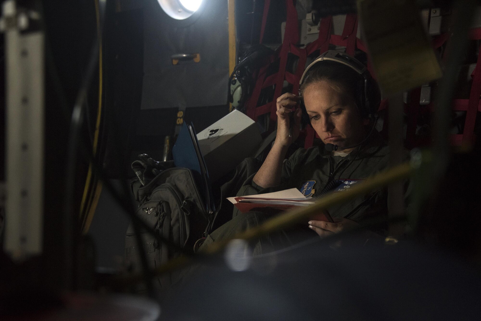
Q: the cardboard box broader than 2 ft
(Y/N)
A: N
Q: Give your best guess for how wide the woman in flight suit is. Answer in feet.
A: 1.3
Q: Tell me how far into the scene the gray backpack sits, measured from the camera. Answer in feet.
A: 5.2
Q: What is the Euclidean distance between the gray backpack at (165, 215) and the cardboard box at (228, 142) (feet)?
A: 1.3
